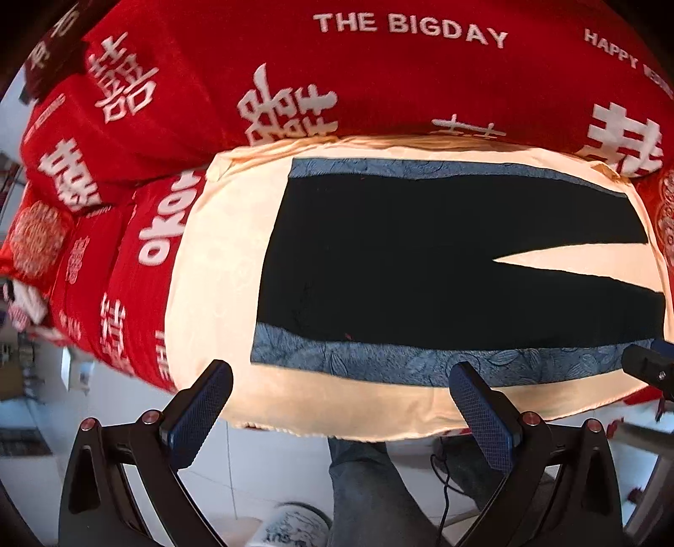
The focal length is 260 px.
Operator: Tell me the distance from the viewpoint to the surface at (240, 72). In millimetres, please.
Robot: Depth: 346 mm.
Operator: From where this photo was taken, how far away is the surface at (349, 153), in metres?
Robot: 0.469 m from the camera.
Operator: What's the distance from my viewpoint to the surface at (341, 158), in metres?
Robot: 0.466 m, roughly.
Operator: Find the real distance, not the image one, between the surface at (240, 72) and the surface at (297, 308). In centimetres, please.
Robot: The distance is about 46.1 cm.
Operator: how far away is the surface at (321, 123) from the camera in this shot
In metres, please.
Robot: It's about 0.450 m away.
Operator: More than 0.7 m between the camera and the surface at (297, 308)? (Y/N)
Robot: N
